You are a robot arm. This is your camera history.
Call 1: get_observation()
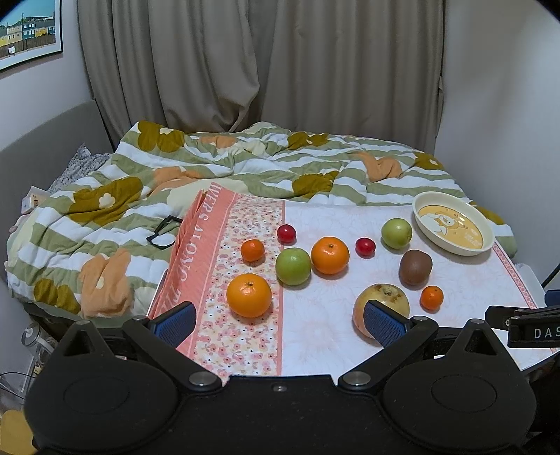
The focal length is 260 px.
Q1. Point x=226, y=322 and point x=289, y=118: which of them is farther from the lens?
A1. point x=289, y=118

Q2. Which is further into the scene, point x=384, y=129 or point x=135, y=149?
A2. point x=384, y=129

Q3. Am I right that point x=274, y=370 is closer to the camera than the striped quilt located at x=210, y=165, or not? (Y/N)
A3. Y.

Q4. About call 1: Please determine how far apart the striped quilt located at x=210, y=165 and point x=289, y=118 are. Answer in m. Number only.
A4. 0.701

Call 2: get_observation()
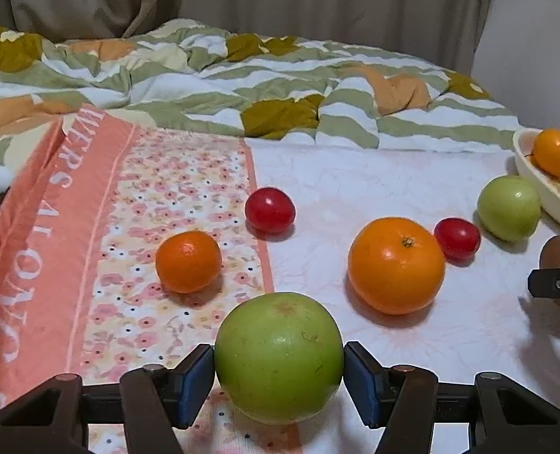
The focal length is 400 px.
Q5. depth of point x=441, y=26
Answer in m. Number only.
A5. 1.349

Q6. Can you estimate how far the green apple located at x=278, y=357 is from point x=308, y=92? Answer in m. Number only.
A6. 0.820

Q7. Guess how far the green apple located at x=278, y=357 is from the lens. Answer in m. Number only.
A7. 0.127

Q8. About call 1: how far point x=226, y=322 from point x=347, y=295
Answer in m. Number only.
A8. 0.174

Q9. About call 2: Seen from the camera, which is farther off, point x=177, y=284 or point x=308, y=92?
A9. point x=308, y=92

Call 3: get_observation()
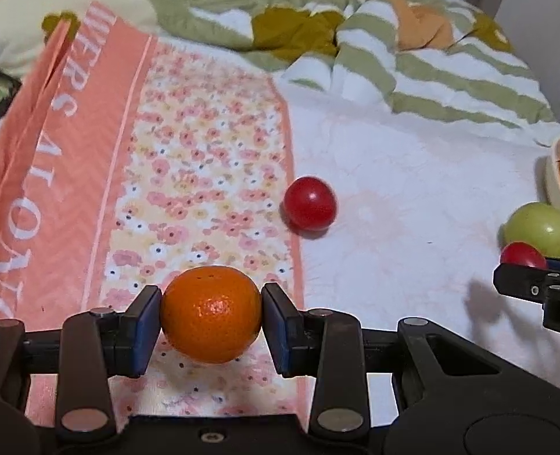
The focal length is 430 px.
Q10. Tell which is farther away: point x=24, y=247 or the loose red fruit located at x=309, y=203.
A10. loose red fruit located at x=309, y=203

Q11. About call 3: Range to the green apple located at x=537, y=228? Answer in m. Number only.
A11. 0.284

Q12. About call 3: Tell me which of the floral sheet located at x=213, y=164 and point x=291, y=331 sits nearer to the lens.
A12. point x=291, y=331

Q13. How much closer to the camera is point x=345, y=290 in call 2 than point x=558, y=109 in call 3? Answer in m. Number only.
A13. 0.795

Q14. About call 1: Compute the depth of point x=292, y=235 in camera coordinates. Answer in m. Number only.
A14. 0.438

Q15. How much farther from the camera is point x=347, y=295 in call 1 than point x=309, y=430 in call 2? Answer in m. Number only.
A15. 0.193

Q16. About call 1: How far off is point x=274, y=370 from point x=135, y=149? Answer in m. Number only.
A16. 1.140

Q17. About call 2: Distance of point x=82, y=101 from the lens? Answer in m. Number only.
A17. 0.747

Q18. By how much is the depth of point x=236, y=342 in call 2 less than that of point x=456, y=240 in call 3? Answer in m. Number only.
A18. 0.171

